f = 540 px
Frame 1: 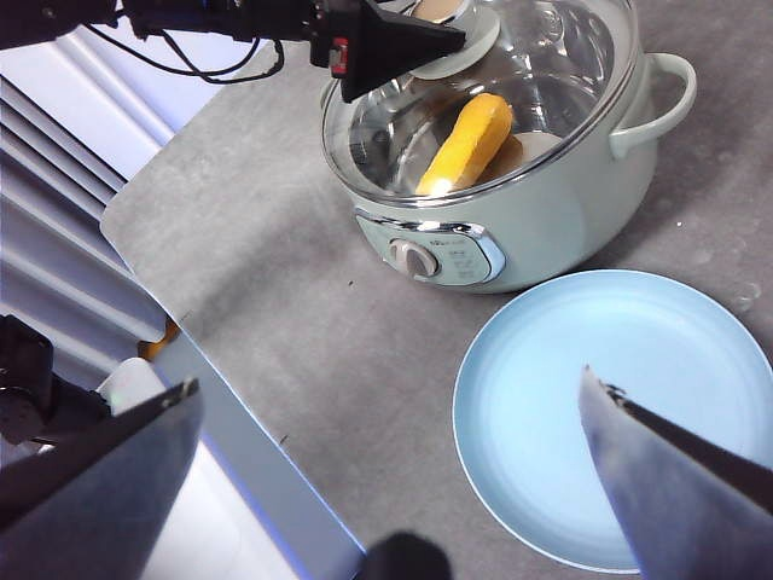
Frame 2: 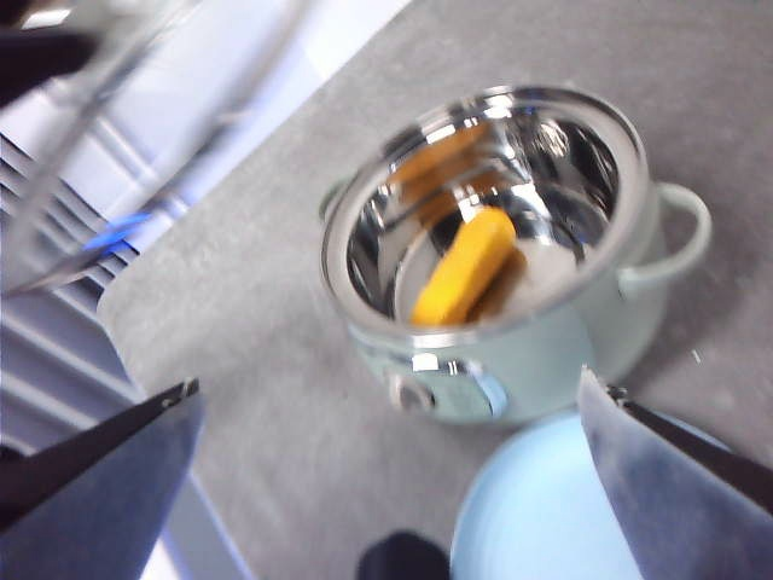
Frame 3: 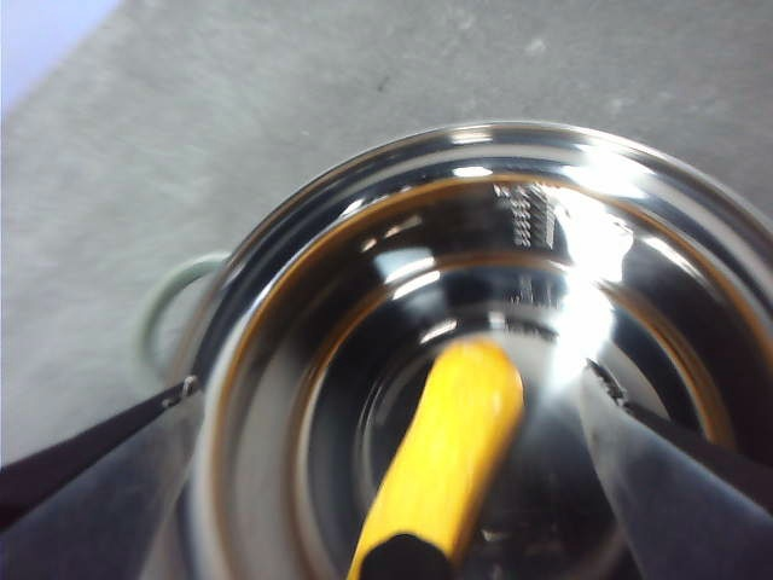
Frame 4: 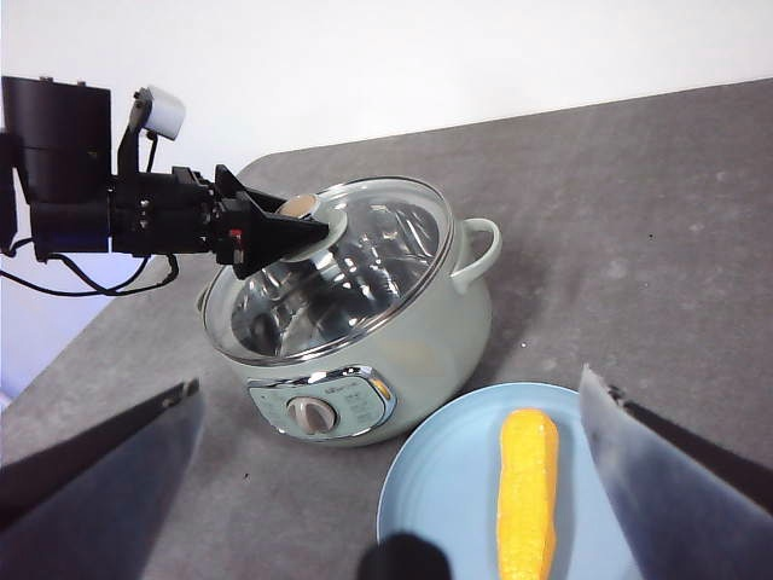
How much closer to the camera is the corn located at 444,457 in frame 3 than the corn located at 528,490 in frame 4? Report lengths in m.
0.143
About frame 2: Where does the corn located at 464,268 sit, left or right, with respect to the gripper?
right
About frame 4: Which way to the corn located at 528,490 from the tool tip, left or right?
right
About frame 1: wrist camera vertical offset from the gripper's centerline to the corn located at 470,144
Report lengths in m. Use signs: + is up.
0.022
